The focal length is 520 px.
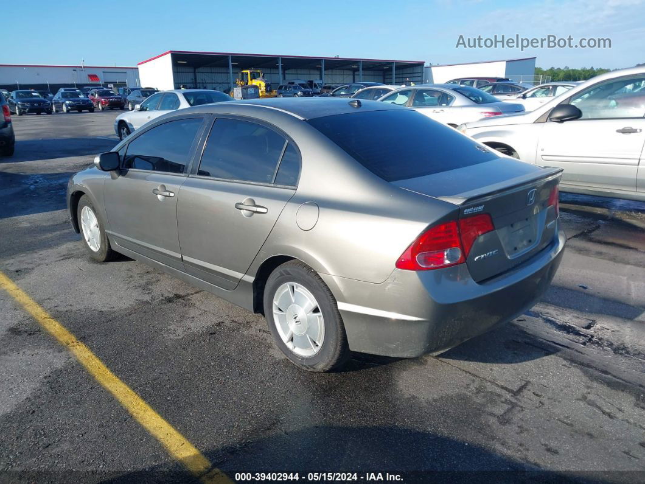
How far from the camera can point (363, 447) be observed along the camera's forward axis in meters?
2.54

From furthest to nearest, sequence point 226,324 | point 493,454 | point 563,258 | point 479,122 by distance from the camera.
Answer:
point 479,122 > point 563,258 > point 226,324 > point 493,454

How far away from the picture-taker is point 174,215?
396cm

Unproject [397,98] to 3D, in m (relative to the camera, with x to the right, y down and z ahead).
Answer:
(1.81, -3.45, 12.44)

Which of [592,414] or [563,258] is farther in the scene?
[563,258]

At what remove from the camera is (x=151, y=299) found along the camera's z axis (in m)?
4.46

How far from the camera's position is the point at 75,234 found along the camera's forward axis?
654cm

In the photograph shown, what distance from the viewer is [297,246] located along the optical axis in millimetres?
3008

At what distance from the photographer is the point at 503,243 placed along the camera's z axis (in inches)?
113

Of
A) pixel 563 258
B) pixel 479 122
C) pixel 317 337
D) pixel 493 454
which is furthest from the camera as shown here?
pixel 479 122

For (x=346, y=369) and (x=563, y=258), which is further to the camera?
(x=563, y=258)

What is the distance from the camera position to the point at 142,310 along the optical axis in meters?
4.24

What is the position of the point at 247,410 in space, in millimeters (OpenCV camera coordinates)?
(-415, 934, 2869)

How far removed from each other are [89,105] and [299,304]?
4062cm

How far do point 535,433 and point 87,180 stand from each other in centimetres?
453

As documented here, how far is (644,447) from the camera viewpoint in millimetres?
2471

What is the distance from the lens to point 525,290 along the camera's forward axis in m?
3.01

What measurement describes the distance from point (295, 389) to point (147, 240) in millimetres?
2052

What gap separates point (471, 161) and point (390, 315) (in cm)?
133

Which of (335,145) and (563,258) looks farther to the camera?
(563,258)

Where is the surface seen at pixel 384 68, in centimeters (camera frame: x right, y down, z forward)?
(767, -2154, 6406)

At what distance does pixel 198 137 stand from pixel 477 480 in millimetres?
2966

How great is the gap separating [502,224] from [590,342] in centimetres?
132
